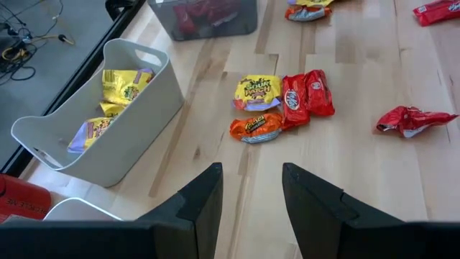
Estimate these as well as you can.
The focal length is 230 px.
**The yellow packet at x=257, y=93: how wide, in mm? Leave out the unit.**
66

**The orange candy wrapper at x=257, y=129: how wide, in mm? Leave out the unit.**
33

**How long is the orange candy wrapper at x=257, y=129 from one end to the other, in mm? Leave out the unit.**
67

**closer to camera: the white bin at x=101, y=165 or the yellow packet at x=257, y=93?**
white bin

